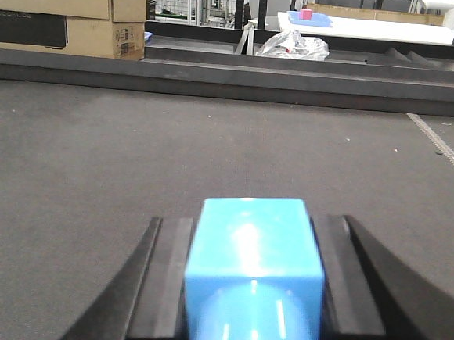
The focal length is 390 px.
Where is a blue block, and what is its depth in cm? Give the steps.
Location: (254, 273)
Opposite edges: (186, 269), (322, 269)
Size in pixels = 322 − 186 = 136 px
True size ≈ 2.9 cm
Depth = focal length × true size / size in pixels = 390 × 2.9 / 136 = 8.3 cm
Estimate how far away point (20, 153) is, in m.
0.665
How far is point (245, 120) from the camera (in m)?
0.855
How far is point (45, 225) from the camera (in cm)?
51.2
